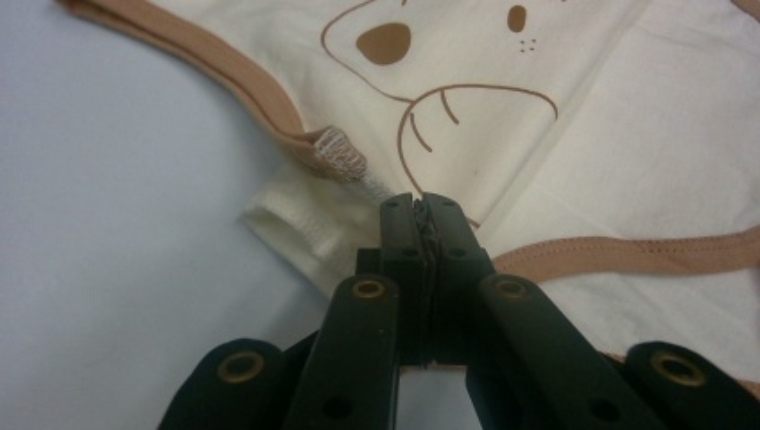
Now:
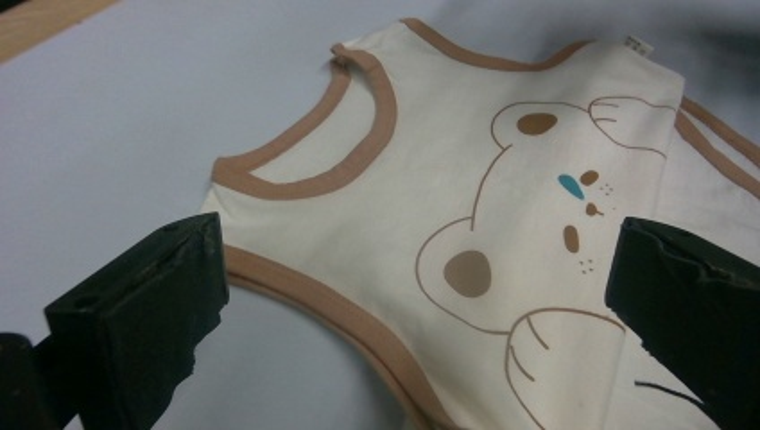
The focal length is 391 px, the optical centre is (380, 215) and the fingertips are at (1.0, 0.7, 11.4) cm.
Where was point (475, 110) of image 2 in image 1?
out of view
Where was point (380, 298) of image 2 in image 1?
[272, 46]
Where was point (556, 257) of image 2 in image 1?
[493, 34]
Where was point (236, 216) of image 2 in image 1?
out of view
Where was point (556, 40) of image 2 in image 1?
out of view
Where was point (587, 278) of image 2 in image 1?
[524, 57]
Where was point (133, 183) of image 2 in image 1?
out of view
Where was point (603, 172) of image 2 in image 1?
out of view
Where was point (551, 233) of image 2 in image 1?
[494, 12]
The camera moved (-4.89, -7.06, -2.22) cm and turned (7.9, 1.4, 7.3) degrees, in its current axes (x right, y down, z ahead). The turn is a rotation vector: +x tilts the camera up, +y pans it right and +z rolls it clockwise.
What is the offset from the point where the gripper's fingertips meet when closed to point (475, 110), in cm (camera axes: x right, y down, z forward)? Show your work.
Match in image 1: out of view, so can't triangulate
Depth ≈ 23.9 cm
Right of the camera = (x - centre x) * depth / focal length = (475 - 380) * 23.9 / 391 = 5.8 cm
Down from the camera = (y - centre y) * depth / focal length = (110 - 215) * 23.9 / 391 = -6.4 cm
From the fingertips = (right, down, depth) - fingertips = (5.8, -6.4, 23.9) - (1.0, 0.7, 11.4) = (4.8, -7.1, 12.5) cm
Between the fingers? no
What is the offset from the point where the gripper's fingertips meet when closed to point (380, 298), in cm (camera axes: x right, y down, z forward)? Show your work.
Match in image 1: (272, 46)
Lens distortion: small
Corrected for the turn = (272, 46) rotated by (-7.9, -1.4, -7.3) degrees = (250, 120)
Disparity in y = 120 - 298 = -178 px
Pixels from centre = 120 - 215 = -95 px
Depth = (focal length * move down - pixels from centre * move ahead) / disparity = (391 * (-7.06) - (-95) * (-2.22)) / (-178) = (-2760.46 - 210.9) / (-178) = -2971.36 / (-178) = 16.7 cm
Right of the camera = (x - centre x) * depth / focal length = (380 - 380) * 16.7 / 391 = 0.0 cm
Down from the camera = (y - centre y) * depth / focal length = (298 - 215) * 16.7 / 391 = 3.5 cm
From the fingertips = (right, down, depth) - fingertips = (0.0, 3.5, 16.7) - (1.0, 0.7, 11.4) = (-1.0, 2.8, 5.3) cm
Between the fingers? no
